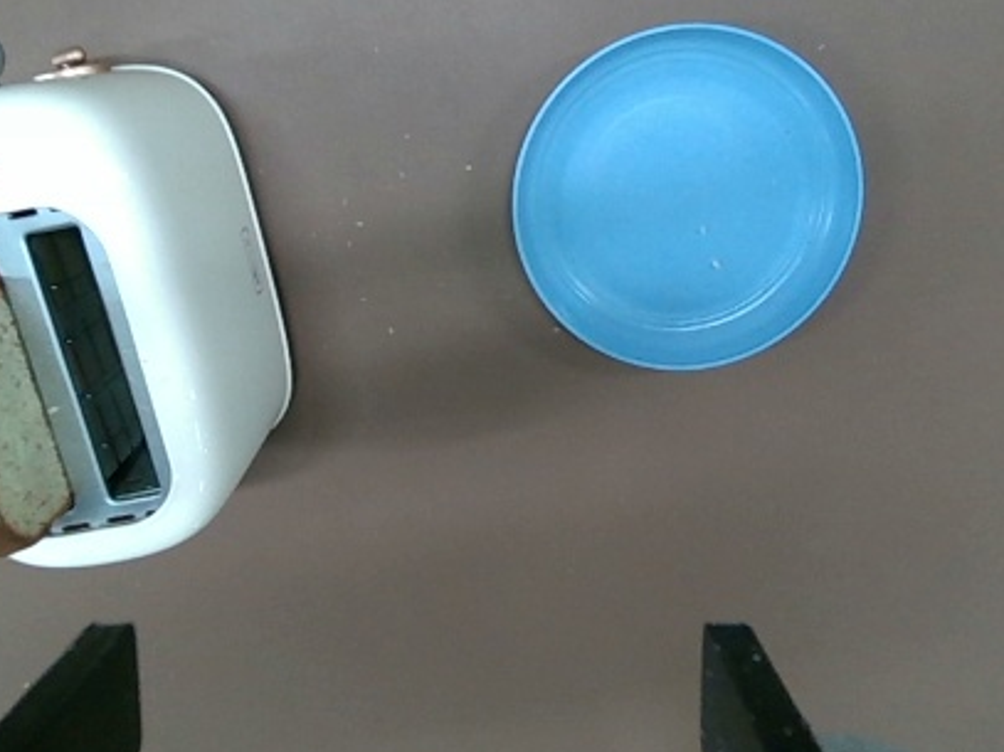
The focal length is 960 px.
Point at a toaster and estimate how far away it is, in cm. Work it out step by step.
Location: (94, 173)
Endpoints: (19, 84), (153, 551)
Span in the image = sqrt((153 - 19)**2 + (551 - 84)**2) = 486 px
Physical span ~ 21.7 cm
Distance from the camera = focal length * physical span / span in the image = 960 * 21.7 / 486 = 42.9 cm
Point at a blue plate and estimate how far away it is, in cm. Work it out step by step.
Location: (687, 178)
Endpoints: (514, 197), (862, 197)
Span in the image = 862 - 514 = 348 px
Physical span ~ 19.7 cm
Distance from the camera = focal length * physical span / span in the image = 960 * 19.7 / 348 = 54.3 cm
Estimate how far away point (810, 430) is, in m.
0.598
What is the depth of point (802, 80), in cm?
52.5
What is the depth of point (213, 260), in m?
0.468
